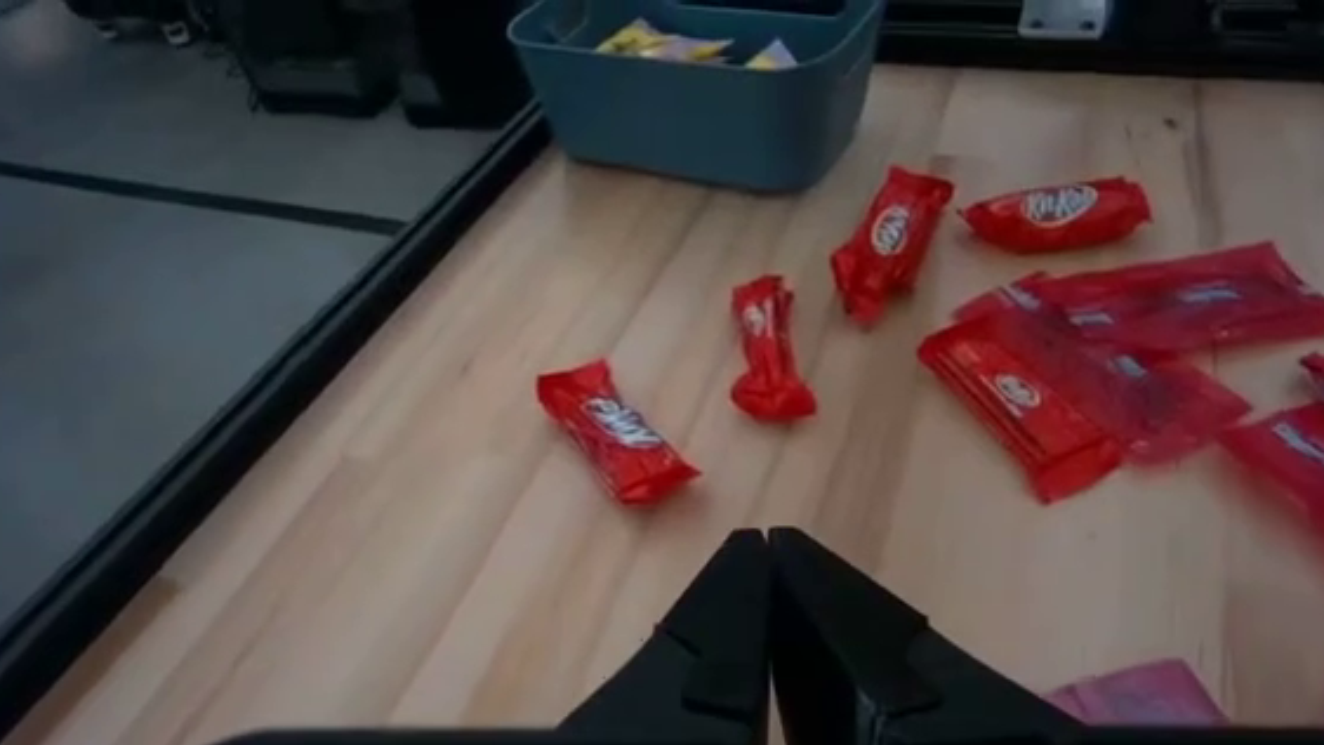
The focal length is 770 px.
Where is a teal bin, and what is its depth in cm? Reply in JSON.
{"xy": [724, 126], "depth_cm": 40.8}
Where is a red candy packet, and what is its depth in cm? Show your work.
Location: (641, 467)
Edge pixels: (586, 453), (634, 412)
Size in the image = √((634 - 586)² + (453 - 412)²) = 63 px
True size ≈ 2.6 cm
Distance from the camera = focal length · true size / size in the image = 770 · 2.6 / 63 = 31.8 cm
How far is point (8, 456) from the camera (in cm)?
161.5
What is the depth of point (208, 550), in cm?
31.4
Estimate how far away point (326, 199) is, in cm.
219.0
